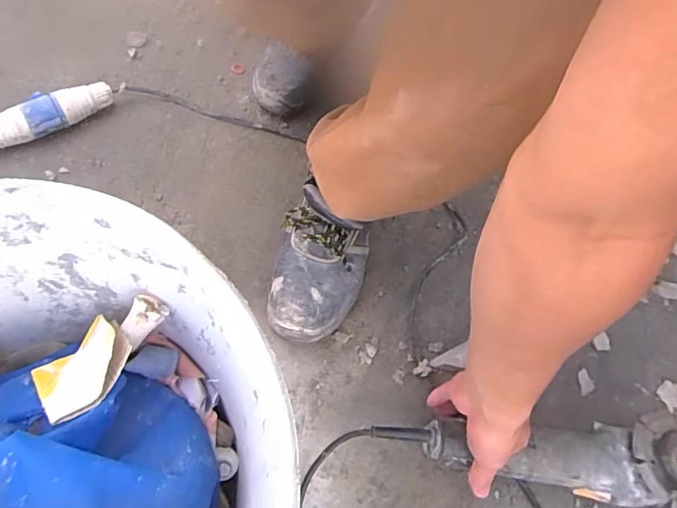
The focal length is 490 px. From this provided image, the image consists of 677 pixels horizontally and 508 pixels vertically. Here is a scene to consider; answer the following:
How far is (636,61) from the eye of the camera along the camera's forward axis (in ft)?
0.663

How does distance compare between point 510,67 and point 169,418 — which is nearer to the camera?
point 510,67

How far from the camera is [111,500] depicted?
0.267 metres

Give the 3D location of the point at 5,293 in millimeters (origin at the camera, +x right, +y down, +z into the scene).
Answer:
(-249, 30, 338)

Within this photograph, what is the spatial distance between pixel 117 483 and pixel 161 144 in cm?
53.0

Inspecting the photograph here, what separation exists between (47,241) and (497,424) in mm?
388

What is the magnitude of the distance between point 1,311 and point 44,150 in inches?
14.90

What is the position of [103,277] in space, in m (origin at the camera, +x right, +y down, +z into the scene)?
(-0.172, 0.018, 0.342)

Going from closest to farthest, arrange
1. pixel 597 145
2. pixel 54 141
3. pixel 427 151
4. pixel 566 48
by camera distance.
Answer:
pixel 597 145 → pixel 566 48 → pixel 427 151 → pixel 54 141

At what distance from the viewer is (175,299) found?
329mm

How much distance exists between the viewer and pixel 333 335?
61.4cm

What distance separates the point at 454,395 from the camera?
49.9 cm

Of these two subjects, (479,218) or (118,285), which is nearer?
(118,285)

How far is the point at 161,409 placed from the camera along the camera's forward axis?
366 mm

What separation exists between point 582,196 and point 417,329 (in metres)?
0.405

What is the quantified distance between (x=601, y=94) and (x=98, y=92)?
0.651m

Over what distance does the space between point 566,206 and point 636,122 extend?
6.1 cm

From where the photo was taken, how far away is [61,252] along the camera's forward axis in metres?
0.312

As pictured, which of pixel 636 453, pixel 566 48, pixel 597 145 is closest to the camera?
pixel 597 145

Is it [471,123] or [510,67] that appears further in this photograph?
[471,123]

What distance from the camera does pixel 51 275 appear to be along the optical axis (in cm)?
33.7

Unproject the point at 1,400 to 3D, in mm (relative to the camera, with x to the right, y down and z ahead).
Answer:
(-243, 106, 327)

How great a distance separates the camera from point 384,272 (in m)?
0.672
